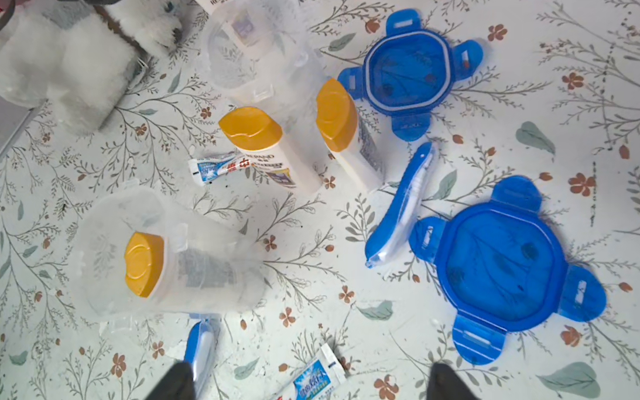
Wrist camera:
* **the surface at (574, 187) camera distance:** 30 cm
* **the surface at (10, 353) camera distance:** 44 cm
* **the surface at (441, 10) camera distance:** 37 cm
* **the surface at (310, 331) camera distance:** 34 cm
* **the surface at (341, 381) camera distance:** 32 cm
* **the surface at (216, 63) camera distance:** 27 cm
